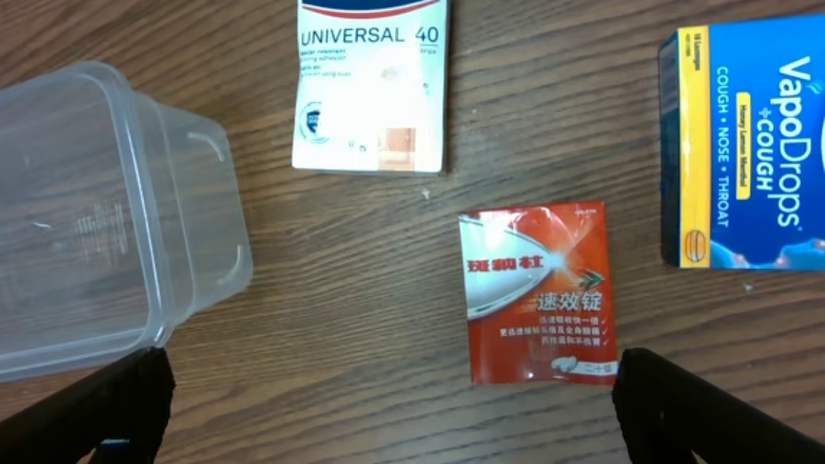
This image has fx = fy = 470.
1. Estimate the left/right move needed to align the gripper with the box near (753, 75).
6.4 inches to the right
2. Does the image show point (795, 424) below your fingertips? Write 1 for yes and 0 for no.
1
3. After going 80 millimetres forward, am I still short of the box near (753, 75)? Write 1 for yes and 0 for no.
1
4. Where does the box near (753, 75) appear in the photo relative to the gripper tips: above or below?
above
